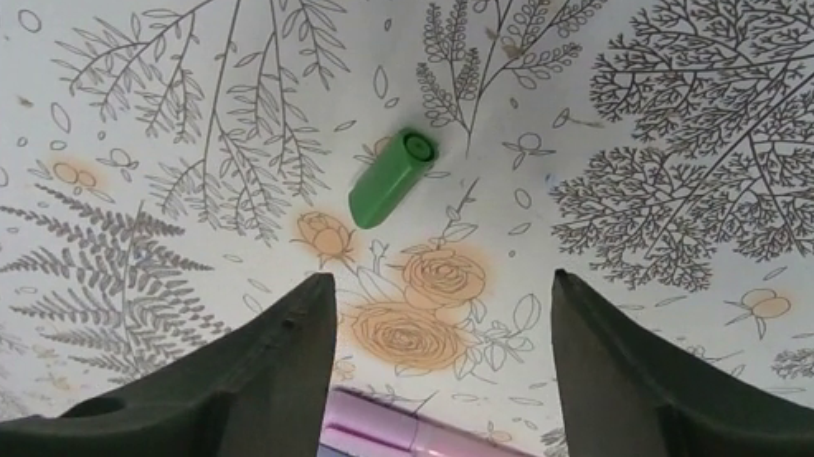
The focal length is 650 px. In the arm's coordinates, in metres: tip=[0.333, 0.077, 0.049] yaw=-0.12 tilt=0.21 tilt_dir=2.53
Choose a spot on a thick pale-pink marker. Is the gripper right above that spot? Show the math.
Thick pale-pink marker: pixel (375, 431)
Where the gripper would land: (472, 181)
Gap right in the picture ≈ -0.035 m
Gap up in the picture ≈ -0.134 m
Picture right, in the arm's axes = (cos(yaw), sin(yaw)) = (cos(-0.12), sin(-0.12)) = (0.993, -0.120)
Picture up, in the arm's axes = (-sin(yaw), cos(yaw)) = (0.120, 0.993)
Move = gap right × picture right + gap up × picture up = -0.035 × (0.993, -0.120) + (-0.134) × (0.120, 0.993) = (-0.051, -0.129) m
Target = tip + move = (0.333, 0.077) + (-0.051, -0.129) = (0.282, -0.052) m
Length of the move = √((-0.051)² + (-0.129)²) = 0.139 m
Lined up (within 0.02 m)? 0.139 ≥ 0.02, so no
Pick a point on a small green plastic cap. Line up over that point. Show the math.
Small green plastic cap: pixel (408, 157)
Where the gripper would land: (472, 181)
Gap right in the picture ≈ -0.015 m
Gap up in the picture ≈ 0.011 m
Picture right, in the arm's axes = (cos(yaw), sin(yaw)) = (cos(-0.12), sin(-0.12)) = (0.993, -0.120)
Picture up, in the arm's axes = (-sin(yaw), cos(yaw)) = (0.120, 0.993)
Move = gap right × picture right + gap up × picture up = -0.015 × (0.993, -0.120) + 0.011 × (0.120, 0.993) = (-0.014, 0.013) m
Target = tip + move = (0.333, 0.077) + (-0.014, 0.013) = (0.319, 0.090) m
Length of the move = √((-0.014)² + 0.013²) = 0.019 m
Lined up before moving (within 0.02 m)? 0.019 < 0.02, so yes
